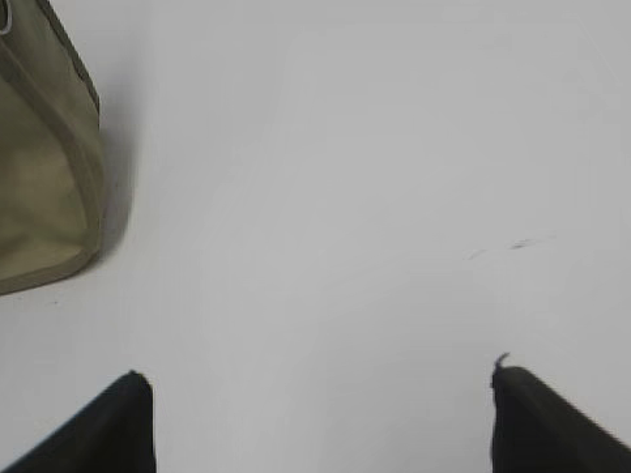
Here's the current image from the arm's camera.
distance camera the bag @ [5, 154]
Use a full sentence.
Looking through the camera, the bag @ [5, 154] is about 37.5 cm away.
Is the bag @ [5, 154] right of the gripper or left of it? Use a full sentence.
The lateral correction needed for the bag @ [5, 154] is to the left.
